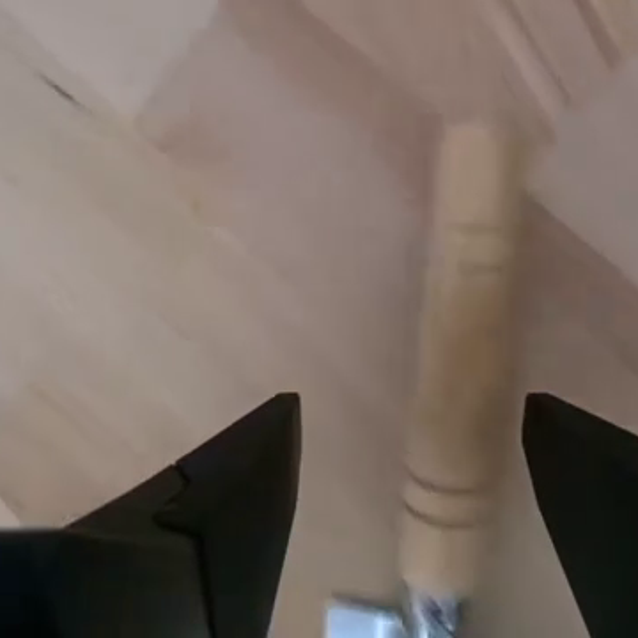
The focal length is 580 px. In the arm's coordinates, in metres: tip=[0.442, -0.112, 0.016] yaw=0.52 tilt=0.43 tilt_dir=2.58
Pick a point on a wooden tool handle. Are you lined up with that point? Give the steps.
Wooden tool handle: pixel (463, 337)
Where the gripper would land: (427, 412)
Gap right in the image ≈ 0.008 m
Gap up in the image ≈ 0.016 m
Image right, in the arm's axes = (cos(yaw), sin(yaw)) = (cos(0.52), sin(0.52)) = (0.868, 0.497)
Image up, in the arm's axes = (-sin(yaw), cos(yaw)) = (-0.497, 0.868)
Move = gap right · image right + gap up · image up = 0.008 · (0.868, 0.497) + 0.016 · (-0.497, 0.868) = (-0.001, 0.018) m
New position = tip + move = (0.442, -0.112) + (-0.001, 0.018) = (0.441, -0.094) m
Length of the move = √((-0.001)² + 0.018²) = 0.018 m
Lined up (within 0.02 m)? 0.018 < 0.02, so yes
